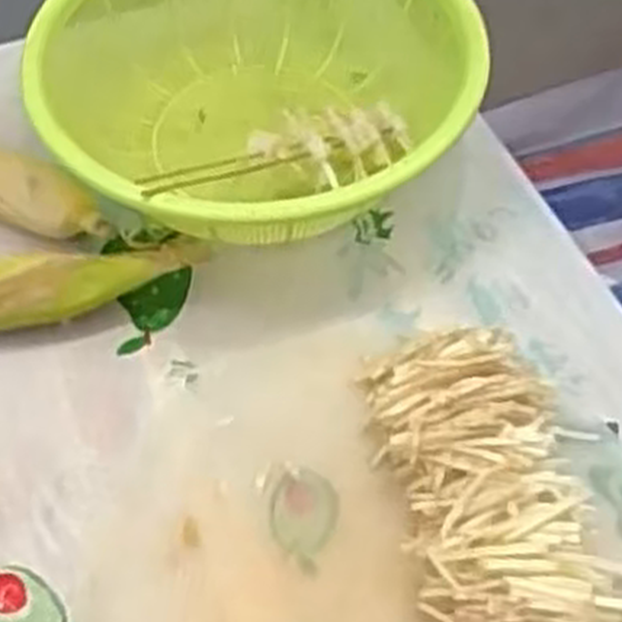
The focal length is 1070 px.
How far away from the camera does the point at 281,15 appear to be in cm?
86.7

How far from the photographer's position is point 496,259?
2.512 feet

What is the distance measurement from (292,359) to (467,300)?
13.2 cm

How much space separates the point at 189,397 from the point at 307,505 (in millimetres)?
103

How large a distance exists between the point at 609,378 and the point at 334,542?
215 millimetres

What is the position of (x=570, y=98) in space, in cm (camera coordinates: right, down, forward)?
(44.0, -36.3, 182.6)

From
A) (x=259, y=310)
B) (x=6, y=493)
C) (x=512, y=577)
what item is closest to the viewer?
(x=512, y=577)

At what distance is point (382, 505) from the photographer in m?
0.66

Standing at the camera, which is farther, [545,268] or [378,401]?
[545,268]

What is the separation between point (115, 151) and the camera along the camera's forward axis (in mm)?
799

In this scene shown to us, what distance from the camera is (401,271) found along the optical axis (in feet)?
2.49

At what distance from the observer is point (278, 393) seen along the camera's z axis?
0.70 metres

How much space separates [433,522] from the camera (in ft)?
2.11

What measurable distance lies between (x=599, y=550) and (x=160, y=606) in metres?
0.25

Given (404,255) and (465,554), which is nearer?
(465,554)

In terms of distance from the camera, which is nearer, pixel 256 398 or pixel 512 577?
pixel 512 577

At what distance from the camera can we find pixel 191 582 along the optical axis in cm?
64.0

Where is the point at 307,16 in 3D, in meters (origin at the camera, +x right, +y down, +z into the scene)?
(-0.003, -0.244, 0.872)

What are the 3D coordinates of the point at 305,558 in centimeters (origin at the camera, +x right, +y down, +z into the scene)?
(-0.4, 14.3, 64.6)

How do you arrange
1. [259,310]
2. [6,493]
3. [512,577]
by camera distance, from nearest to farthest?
1. [512,577]
2. [6,493]
3. [259,310]

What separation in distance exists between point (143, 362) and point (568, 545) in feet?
0.95

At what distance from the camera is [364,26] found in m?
0.85

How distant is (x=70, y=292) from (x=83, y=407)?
0.246 feet
